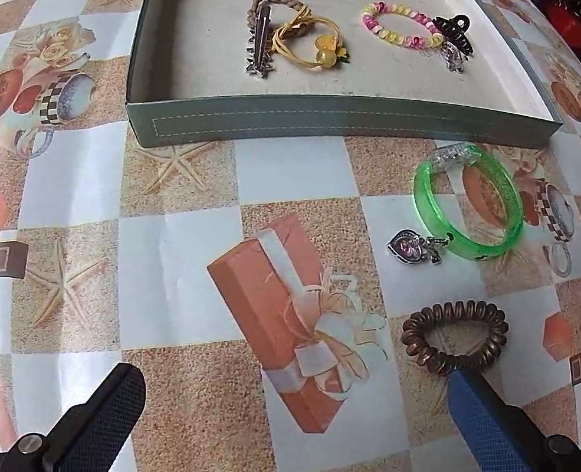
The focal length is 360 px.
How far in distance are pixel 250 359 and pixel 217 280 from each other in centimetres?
3.9

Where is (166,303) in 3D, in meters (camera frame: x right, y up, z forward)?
(-0.057, -0.030, 0.157)

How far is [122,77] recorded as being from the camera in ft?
0.681

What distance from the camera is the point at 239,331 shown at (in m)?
0.157

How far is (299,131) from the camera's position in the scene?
0.199 m

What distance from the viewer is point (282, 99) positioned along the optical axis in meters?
0.170

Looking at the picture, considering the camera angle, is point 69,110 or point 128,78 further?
point 69,110

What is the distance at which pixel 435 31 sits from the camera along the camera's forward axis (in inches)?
10.17

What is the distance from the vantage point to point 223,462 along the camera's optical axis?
0.438 ft

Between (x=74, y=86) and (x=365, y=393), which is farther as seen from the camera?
(x=74, y=86)

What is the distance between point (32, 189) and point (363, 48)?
23.8cm

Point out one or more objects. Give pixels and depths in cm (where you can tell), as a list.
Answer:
- orange-and-white checked tablecloth (174, 236): 17.0 cm
- brown spiral hair tie (454, 337)
- pink-and-yellow beaded bracelet (401, 24)
- translucent green bangle (469, 204)
- grey-green tray (339, 127): 19.9 cm

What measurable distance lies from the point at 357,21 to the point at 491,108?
126mm

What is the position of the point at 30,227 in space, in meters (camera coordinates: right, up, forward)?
(-0.138, 0.007, 0.158)

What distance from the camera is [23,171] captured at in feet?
0.552

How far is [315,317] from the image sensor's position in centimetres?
16.4

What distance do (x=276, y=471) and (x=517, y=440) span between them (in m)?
0.109

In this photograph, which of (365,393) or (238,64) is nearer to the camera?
(365,393)
